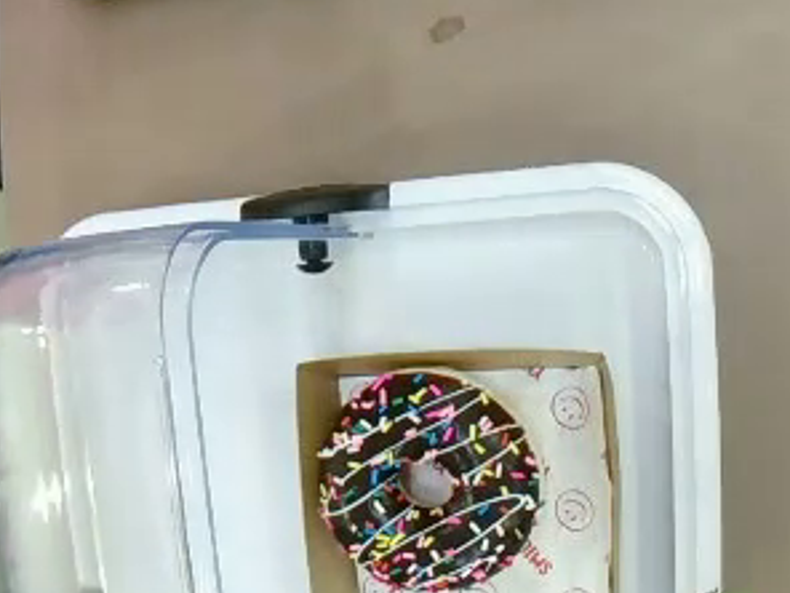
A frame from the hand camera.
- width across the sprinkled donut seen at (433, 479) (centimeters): 9
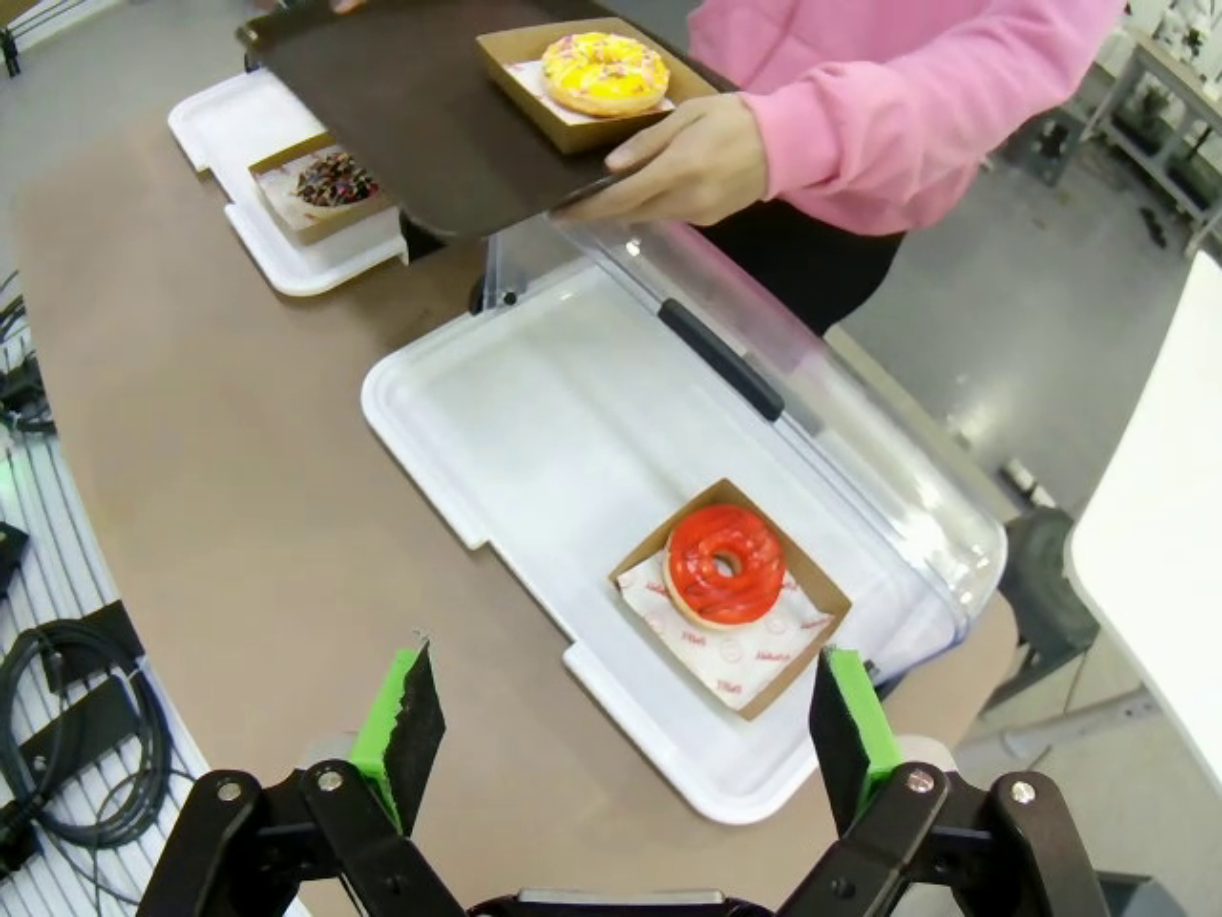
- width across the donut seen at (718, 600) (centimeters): 9
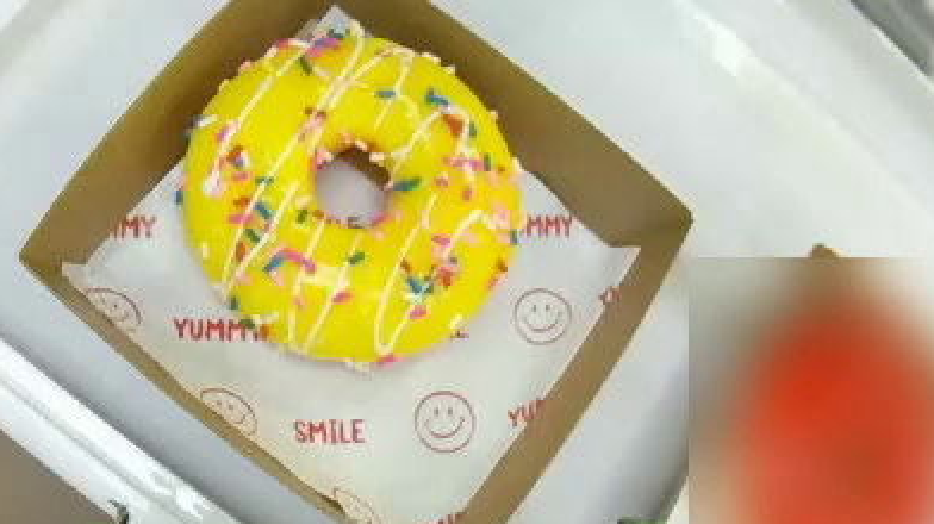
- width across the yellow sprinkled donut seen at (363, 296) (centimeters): 9
